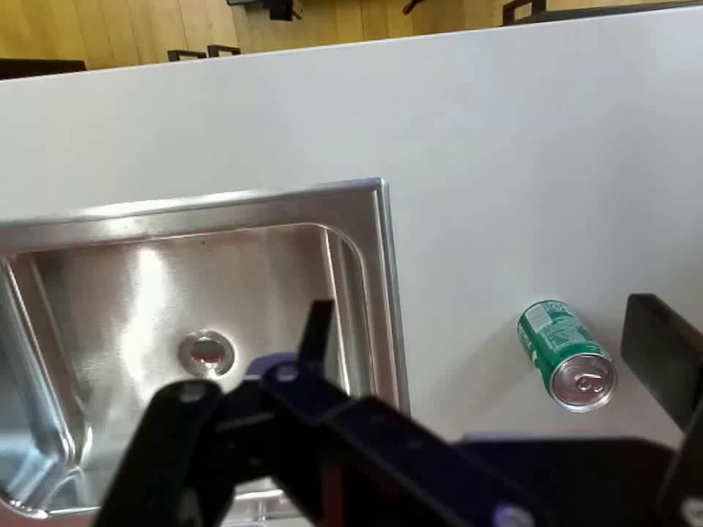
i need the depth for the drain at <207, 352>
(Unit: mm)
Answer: 621 millimeters
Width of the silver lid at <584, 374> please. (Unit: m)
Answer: 0.052 meters
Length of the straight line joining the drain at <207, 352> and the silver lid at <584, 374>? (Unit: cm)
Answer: 41.1 centimeters
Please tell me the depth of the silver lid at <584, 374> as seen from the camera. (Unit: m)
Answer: 0.426 meters
